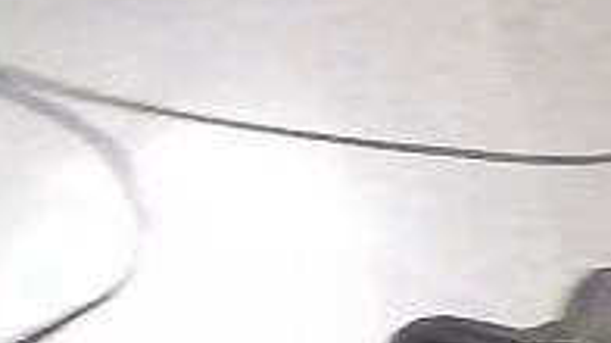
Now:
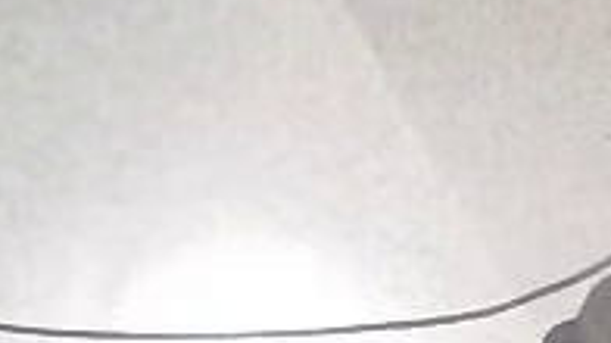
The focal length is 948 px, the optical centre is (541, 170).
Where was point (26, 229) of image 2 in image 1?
[67, 22]
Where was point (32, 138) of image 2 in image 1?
out of view
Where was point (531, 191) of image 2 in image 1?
[593, 114]
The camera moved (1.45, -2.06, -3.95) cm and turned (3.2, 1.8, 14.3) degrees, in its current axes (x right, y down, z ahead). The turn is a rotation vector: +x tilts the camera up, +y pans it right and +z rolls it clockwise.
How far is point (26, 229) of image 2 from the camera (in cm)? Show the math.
In image 1: (67, 22)
Lens distortion: too large to triangulate
Depth by eye ≈ 64.6 cm
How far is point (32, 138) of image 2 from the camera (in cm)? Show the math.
In image 1: out of view, so can't triangulate
Depth by eye ≈ 65.1 cm
